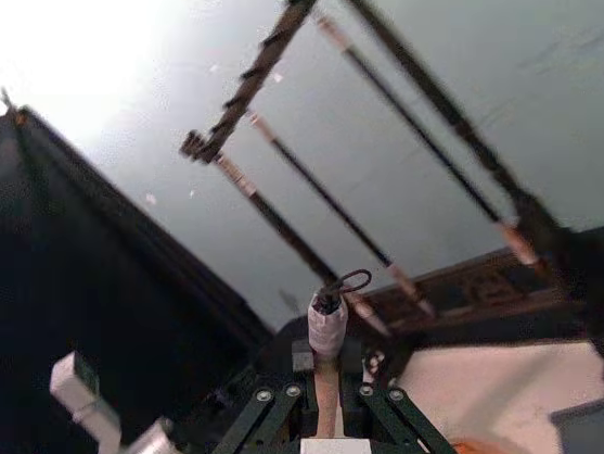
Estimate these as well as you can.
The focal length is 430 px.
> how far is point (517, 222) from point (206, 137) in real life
Around 57.1 cm.
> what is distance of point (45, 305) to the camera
That's 96.0 cm.
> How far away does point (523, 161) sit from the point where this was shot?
The depth is 43.9 cm.
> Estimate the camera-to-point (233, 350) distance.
It's about 111.9 cm away.
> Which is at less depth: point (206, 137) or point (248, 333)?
Going with point (206, 137).
